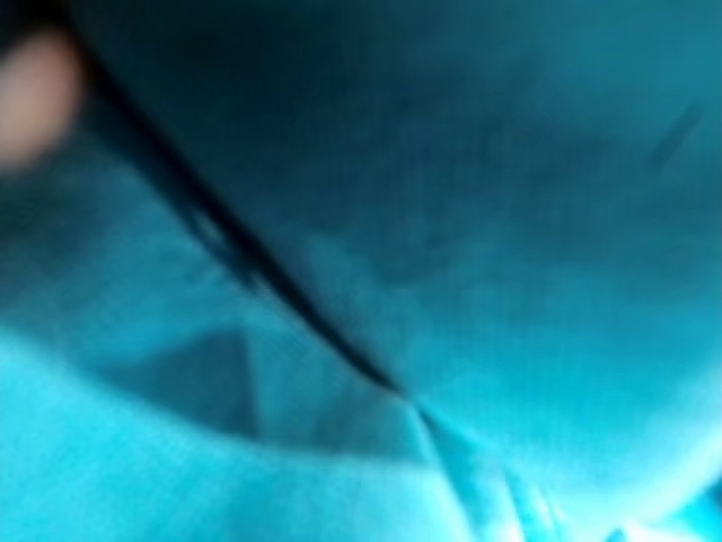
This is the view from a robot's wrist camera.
Operator: Check whether the distance from the camera to the spot at pixel (346, 164) is below 46mm. Write 1 for yes and 0 for no.
Robot: 0
Operator: How far does the spot at pixel (562, 113) lie from the point of view of this shot? Give it in mm. A rough figure will do. Reply in plain English.
Robot: The range from the camera to the spot at pixel (562, 113) is 60mm.
Operator: Estimate the true distance between the spot at pixel (307, 95) and the spot at pixel (562, 113). Give it in mm. A rough figure will do. Reply in plain English.
Robot: From the spot at pixel (307, 95) to the spot at pixel (562, 113) it is 47mm.
Operator: In this picture, how far from the camera is the spot at pixel (283, 120)? Give it in mm. A rough figure will do. Reply in plain English.
Robot: The distance between the camera and the spot at pixel (283, 120) comes out to 73mm.
